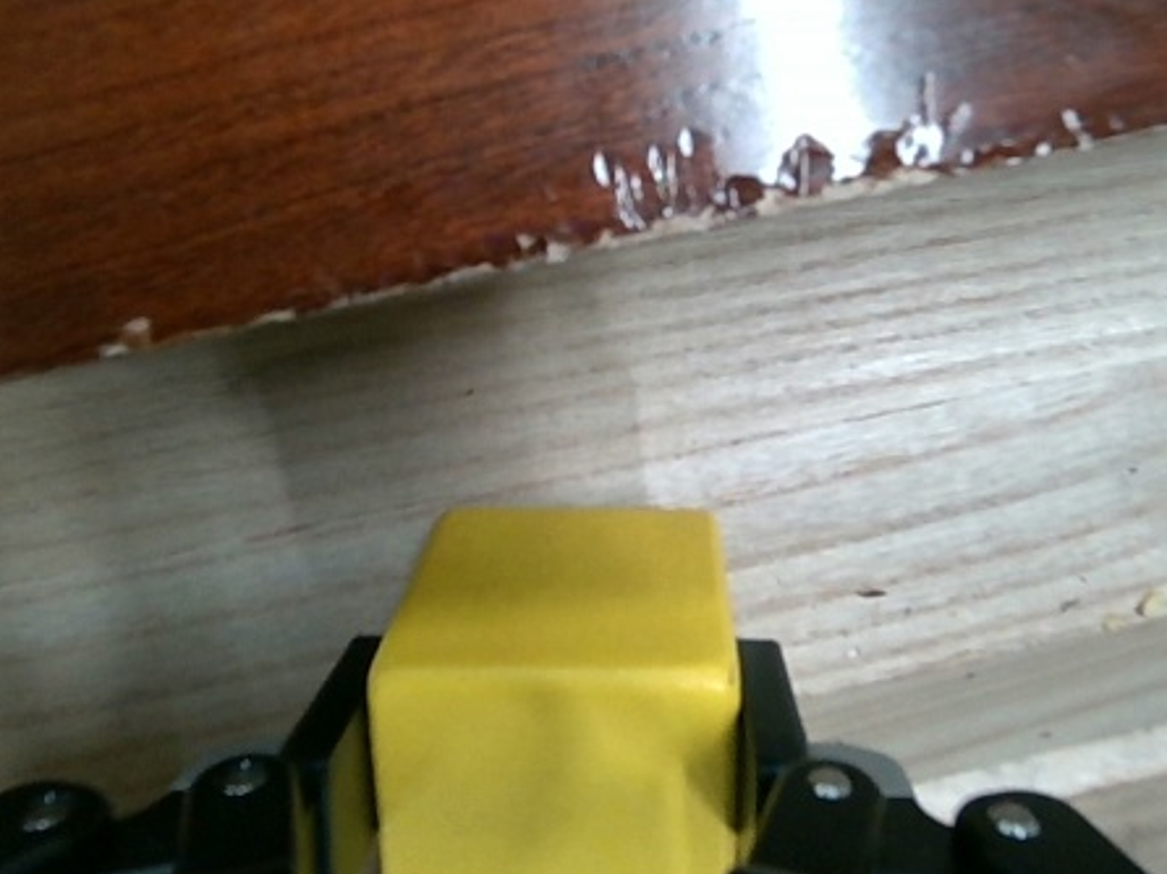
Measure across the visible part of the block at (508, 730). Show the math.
Real size: about 4.7 cm
Opposite edges: (370, 730), (736, 730)
Apparent size = 736 - 370 = 366 px
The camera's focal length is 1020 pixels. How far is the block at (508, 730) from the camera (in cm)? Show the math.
Depth = focal length * real size / apparent size = 1020 * 4.7 / 366 = 13.1 cm
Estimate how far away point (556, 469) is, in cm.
20.1
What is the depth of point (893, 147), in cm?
11.3
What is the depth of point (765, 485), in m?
0.204
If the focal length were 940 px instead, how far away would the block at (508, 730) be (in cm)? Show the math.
Depth = focal length * real size / apparent size = 940 * 4.7 / 366 = 12.1 cm
